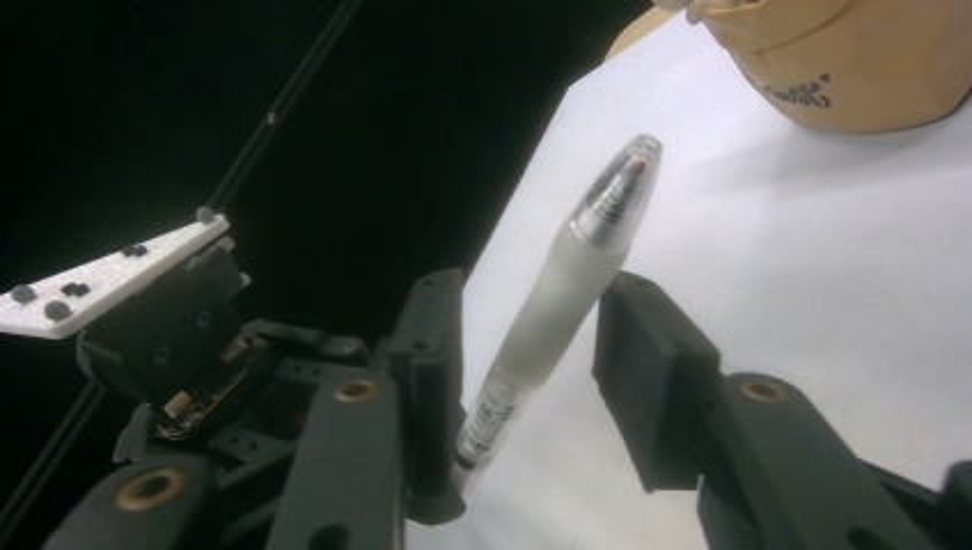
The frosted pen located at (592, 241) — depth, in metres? 0.078 m
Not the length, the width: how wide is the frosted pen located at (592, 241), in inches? 0.4 in
